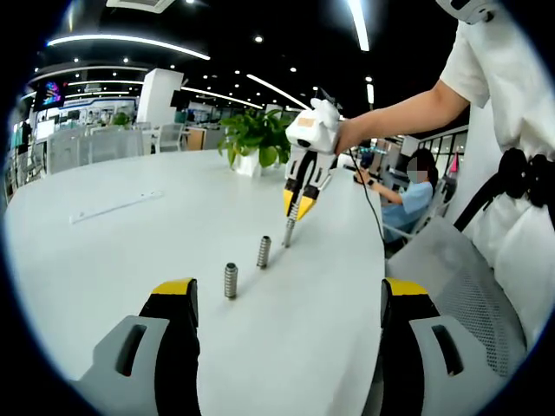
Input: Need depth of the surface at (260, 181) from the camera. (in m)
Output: Around 0.739m.
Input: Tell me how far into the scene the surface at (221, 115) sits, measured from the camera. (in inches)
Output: It's 223.9in away.
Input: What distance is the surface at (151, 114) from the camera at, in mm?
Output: It's roughly 3914mm from the lens.
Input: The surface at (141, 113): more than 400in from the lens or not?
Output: no
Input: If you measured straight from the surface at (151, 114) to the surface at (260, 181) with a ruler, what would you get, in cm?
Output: Around 563.4cm, point to point.
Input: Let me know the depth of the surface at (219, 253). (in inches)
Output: Approximately 11.6in.
